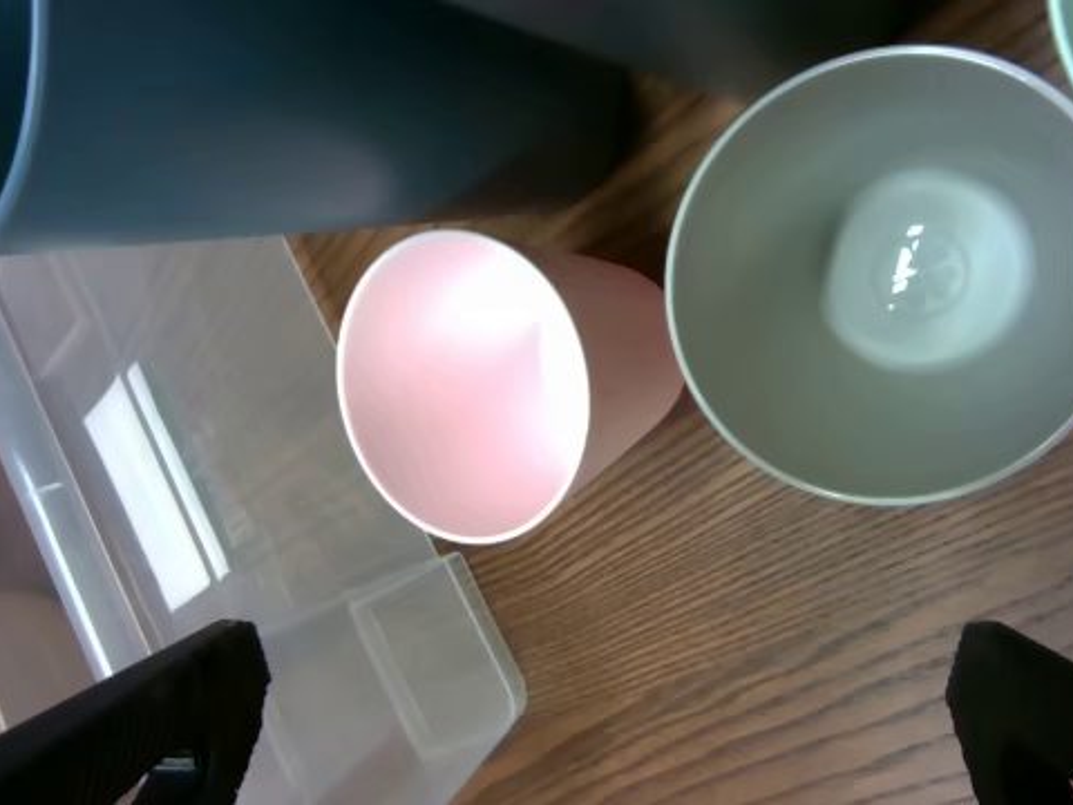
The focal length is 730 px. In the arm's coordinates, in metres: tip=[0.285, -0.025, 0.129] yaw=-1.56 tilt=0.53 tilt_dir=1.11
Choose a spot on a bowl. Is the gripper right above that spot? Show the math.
Bowl: at (908, 256)
Spot straight below the gripper: (817, 438)
Error right in the picture ~ 0.022 m
Error up in the picture ~ 0.053 m
Picture right, in the arm's axes = (cos(yaw), sin(yaw)) = (cos(-1.56), sin(-1.56)) = (0.011, -1.000)
Picture up, in the arm's axes = (-sin(yaw), cos(yaw)) = (1.000, 0.011)
Move = error right * picture right + error up * picture up = 0.022 * (0.011, -1.000) + 0.053 * (1.000, 0.011) = (0.053, -0.021) m
Goal = tip + move = (0.285, -0.025) + (0.053, -0.021) = (0.338, -0.046) m
Distance to move = sqrt(0.053**2 + (-0.021)**2) = 0.057 m
Lined up (within 0.02 m)? 0.057 >= 0.02, so no
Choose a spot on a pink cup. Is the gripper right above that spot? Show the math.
Pink cup: at (506, 367)
Spot straight below the gripper: (817, 438)
Error right in the picture ~ -0.088 m
Error up in the picture ~ 0.018 m
Picture right, in the arm's axes = (cos(yaw), sin(yaw)) = (cos(-1.56), sin(-1.56)) = (0.011, -1.000)
Picture up, in the arm's axes = (-sin(yaw), cos(yaw)) = (1.000, 0.011)
Move = error right * picture right + error up * picture up = -0.088 * (0.011, -1.000) + 0.018 * (1.000, 0.011) = (0.017, 0.088) m
Goal = tip + move = (0.285, -0.025) + (0.017, 0.088) = (0.302, 0.063) m
Distance to move = sqrt(0.017**2 + 0.088**2) = 0.090 m
Lined up (within 0.02 m)? 0.090 >= 0.02, so no
